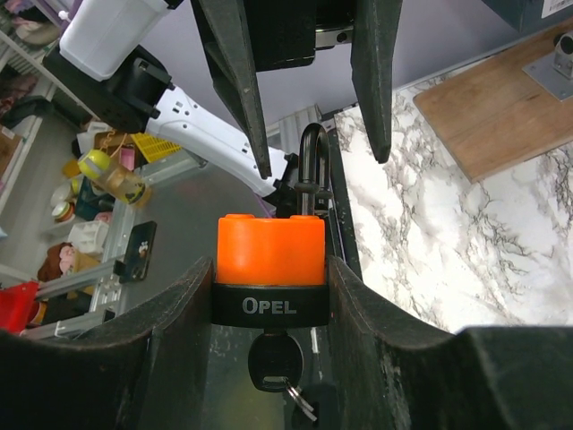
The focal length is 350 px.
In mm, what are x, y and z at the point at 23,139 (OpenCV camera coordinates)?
(-1510, -441, 1978)

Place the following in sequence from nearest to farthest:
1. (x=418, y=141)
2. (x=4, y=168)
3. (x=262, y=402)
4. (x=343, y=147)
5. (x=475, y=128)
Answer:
(x=262, y=402)
(x=475, y=128)
(x=418, y=141)
(x=343, y=147)
(x=4, y=168)

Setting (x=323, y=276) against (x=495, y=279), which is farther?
(x=495, y=279)

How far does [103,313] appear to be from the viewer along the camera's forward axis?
2.409 feet

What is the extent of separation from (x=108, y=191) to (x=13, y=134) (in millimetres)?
1623

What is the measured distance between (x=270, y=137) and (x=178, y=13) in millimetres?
305

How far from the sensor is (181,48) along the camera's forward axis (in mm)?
654

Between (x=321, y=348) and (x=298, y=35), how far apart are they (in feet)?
1.474

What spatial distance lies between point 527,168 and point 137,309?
0.598 m

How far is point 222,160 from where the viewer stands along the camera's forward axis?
500 mm

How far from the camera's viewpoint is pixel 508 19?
0.314 metres

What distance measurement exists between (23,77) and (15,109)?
1.055 feet

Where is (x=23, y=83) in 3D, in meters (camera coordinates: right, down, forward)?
(-1.730, -0.868, 2.267)

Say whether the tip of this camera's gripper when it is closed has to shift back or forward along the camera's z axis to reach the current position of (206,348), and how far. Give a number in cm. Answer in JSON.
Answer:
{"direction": "back", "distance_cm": 3.5}

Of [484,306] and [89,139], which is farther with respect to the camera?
[89,139]

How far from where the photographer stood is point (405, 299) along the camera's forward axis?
511mm

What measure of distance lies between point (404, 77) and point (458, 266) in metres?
0.439

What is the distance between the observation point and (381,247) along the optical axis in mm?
564

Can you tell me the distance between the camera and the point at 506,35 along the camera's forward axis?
0.675m

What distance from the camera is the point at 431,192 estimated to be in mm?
574

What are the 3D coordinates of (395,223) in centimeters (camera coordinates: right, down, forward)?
(17.4, 1.1, 57.5)

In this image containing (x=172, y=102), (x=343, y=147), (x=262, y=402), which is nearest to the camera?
(x=172, y=102)

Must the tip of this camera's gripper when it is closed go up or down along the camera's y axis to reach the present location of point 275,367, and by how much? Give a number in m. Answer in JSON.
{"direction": "down", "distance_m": 0.039}

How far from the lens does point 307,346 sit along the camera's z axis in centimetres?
53.6

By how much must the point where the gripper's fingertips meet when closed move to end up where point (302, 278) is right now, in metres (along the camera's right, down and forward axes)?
(0.011, 0.003, -0.017)

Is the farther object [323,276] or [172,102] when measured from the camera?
[172,102]

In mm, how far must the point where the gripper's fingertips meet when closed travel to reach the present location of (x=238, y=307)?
27
